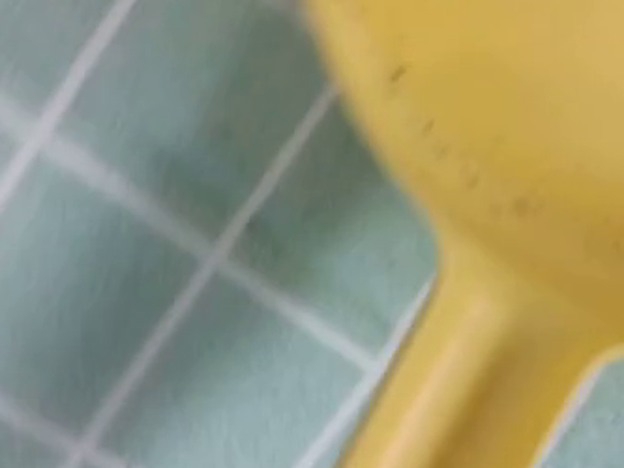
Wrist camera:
- camera-to-spot at (158, 345) distance: 22.8 cm
- the spot at (349, 131) camera distance: 22.2 cm
- the spot at (203, 201) distance to camera: 22.3 cm
- dist the spot at (349, 131) to the spot at (604, 416): 8.2 cm
- sensor-to-spot at (471, 145) distance: 21.8 cm
- estimated depth of the spot at (25, 29): 21.3 cm
- the spot at (175, 186) distance from lens: 22.1 cm
